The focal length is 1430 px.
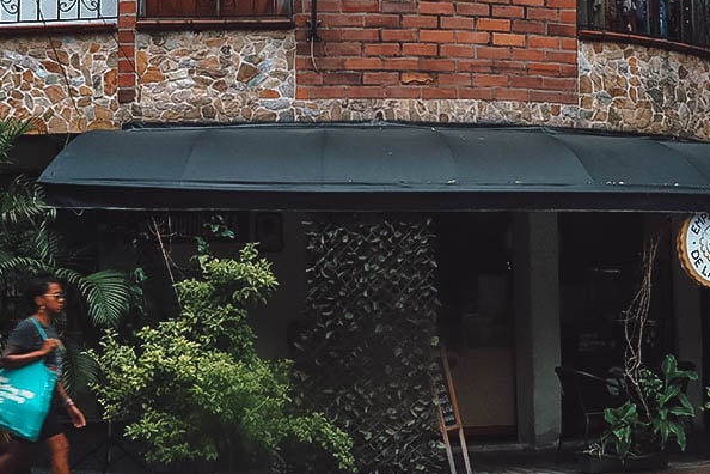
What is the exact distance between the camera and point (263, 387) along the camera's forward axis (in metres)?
10.7

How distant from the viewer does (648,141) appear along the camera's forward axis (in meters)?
12.5

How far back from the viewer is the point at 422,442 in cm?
1110

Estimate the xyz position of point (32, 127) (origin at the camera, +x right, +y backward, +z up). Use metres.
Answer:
(-2.83, -12.90, 0.97)

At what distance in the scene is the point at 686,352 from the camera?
1473cm

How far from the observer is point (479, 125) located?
12440mm

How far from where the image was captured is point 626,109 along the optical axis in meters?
13.0

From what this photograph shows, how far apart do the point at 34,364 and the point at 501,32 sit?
511 centimetres

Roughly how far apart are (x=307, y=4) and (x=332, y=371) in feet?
11.0

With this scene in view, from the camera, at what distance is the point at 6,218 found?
11.4 m

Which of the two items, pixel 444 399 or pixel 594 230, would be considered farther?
pixel 594 230

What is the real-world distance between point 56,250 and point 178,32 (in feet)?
7.36

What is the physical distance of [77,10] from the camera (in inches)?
533

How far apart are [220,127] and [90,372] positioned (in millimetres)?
2389

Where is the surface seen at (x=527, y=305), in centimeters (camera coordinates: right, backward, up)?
(167, -1375, -66)

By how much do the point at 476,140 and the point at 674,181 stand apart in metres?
1.68

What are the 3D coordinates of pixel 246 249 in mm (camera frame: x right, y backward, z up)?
(-816, -10981, -93)

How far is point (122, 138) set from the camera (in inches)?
468

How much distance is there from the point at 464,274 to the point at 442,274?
21cm

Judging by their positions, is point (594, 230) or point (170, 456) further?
point (594, 230)

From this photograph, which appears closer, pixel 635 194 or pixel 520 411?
pixel 635 194
